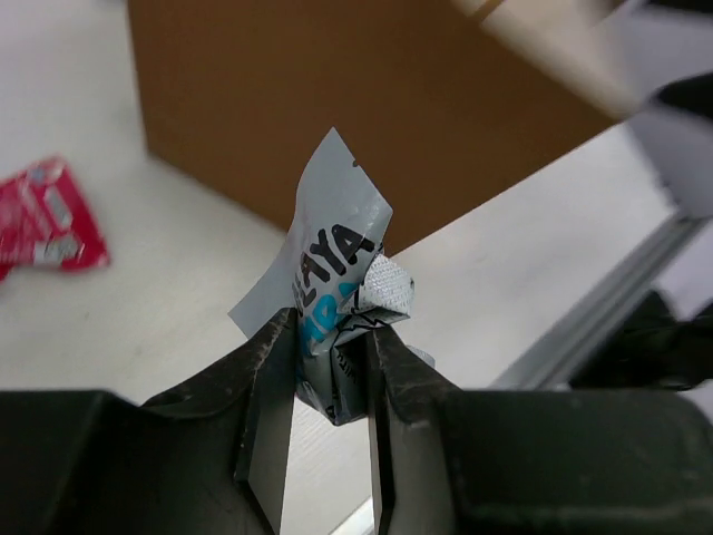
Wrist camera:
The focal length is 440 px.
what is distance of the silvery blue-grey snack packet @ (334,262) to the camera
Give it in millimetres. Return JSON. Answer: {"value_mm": 122}
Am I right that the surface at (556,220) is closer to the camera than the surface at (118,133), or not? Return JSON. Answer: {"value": false}
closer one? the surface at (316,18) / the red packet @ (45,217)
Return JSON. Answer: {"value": "surface at (316,18)"}
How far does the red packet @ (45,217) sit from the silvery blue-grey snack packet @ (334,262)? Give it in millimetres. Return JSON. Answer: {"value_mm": 285}
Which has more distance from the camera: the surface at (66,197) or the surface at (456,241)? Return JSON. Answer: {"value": "surface at (456,241)"}
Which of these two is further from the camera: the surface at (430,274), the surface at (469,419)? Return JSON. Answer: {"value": "surface at (430,274)"}
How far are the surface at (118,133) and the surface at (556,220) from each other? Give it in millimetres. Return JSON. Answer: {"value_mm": 466}
